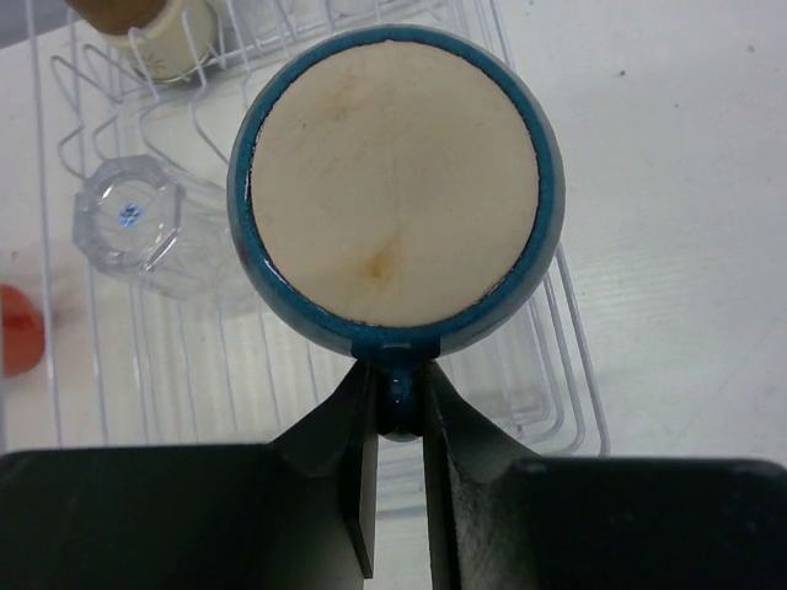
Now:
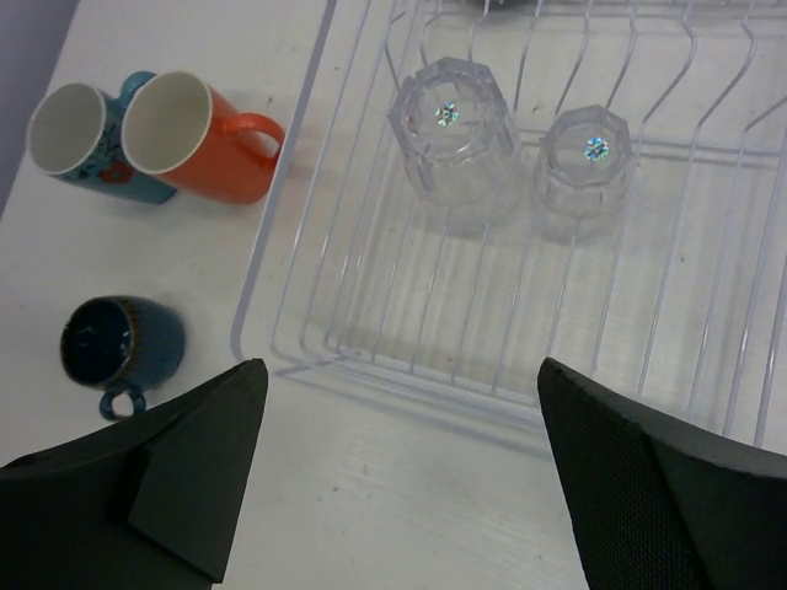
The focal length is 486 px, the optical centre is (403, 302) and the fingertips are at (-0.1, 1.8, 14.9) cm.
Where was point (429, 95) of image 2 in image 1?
[108, 202]
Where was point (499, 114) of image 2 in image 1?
[178, 196]
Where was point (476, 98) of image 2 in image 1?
[151, 189]
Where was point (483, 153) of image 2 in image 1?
[176, 240]
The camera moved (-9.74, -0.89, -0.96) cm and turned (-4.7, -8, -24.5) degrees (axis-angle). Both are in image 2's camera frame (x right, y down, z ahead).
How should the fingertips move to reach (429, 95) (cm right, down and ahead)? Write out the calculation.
Same point in image 1: (108, 202)
Lens distortion: small
Corrected for the turn = (108, 202) rotated by (4.7, 8, 24.5) degrees = (257, 72)
Parallax in x = 257 − 429 = -172 px
Pixels from centre = 257 − 403 = -146 px
Depth = (focal length × move right − pixels from centre × move ahead) / parallax = (486 × (-9.74) − (-146) × (-0.96)) / (-172) = (-4733.64 − 140.16) / (-172) = -4873.8 / (-172) = 28.3 cm
Right of the camera ≈ 1.6 cm
Down from the camera ≈ -12.2 cm
Offset = (right, down, depth) − fingertips = (1.6, -12.2, 28.3) − (-0.1, 1.8, 14.9) = (1.7, -14.0, 13.4) cm
Between the fingers? no
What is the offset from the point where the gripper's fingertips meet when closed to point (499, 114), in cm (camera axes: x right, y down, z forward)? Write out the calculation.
Same point in image 1: (178, 196)
Lens distortion: small
Corrected for the turn = (178, 196) rotated by (4.7, 8, 24.5) degrees = (319, 91)
Parallax in x = 319 − 499 = -180 px
Pixels from centre = 319 − 403 = -84 px
Depth = (focal length × move right − pixels from centre × move ahead) / parallax = (486 × (-9.74) − (-84) × (-0.96)) / (-180) = (-4733.64 − 80.64) / (-180) = -4814.28 / (-180) = 26.7 cm
Right of the camera = (x − centre x) × depth / focal length = (499 − 403) × 26.7 / 486 = 5.3 cm
Down from the camera = (y − centre y) × depth / focal length = (114 − 302) × 26.7 / 486 = -10.3 cm
Offset = (right, down, depth) − fingertips = (5.3, -10.3, 26.7) − (-0.1, 1.8, 14.9) = (5.4, -12.1, 11.8) cm
Between the fingers? no
